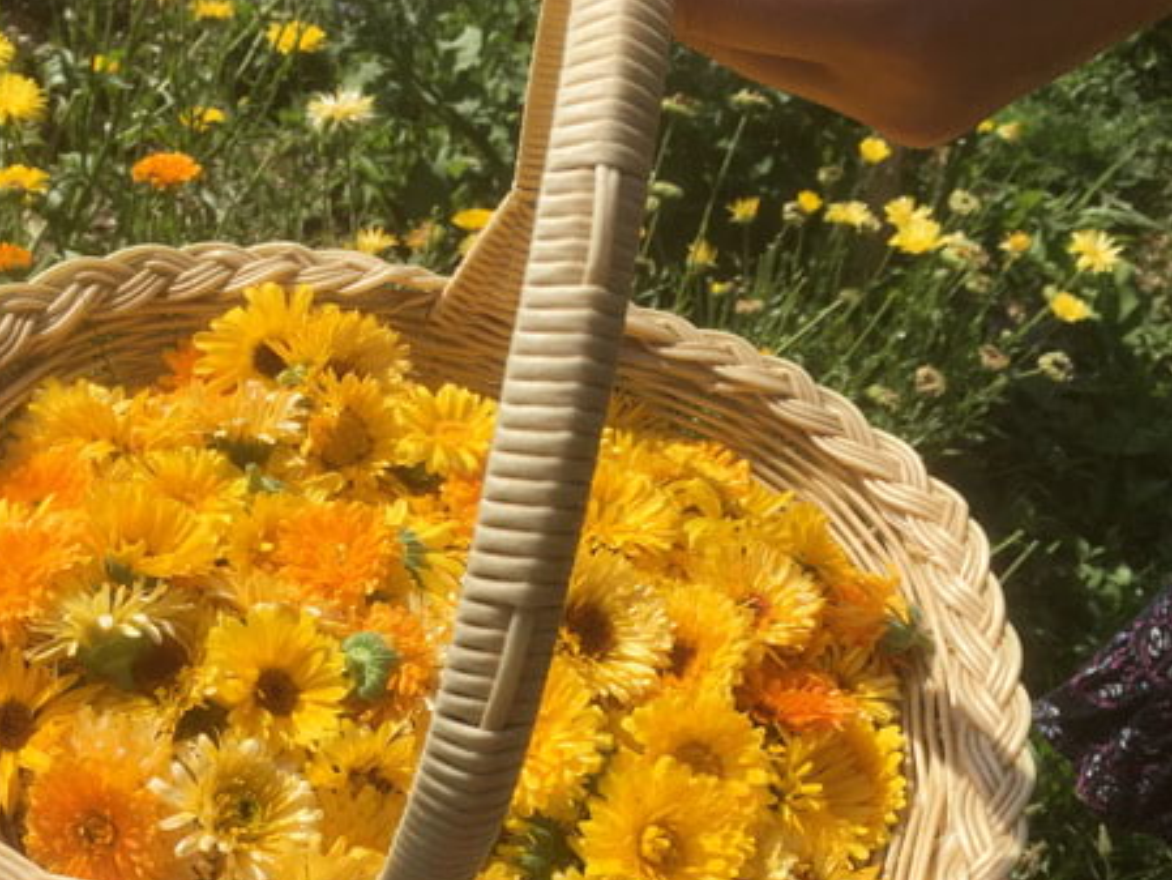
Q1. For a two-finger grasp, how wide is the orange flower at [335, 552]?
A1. roughly 4.1 cm

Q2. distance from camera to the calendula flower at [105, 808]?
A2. roughly 70.5 cm

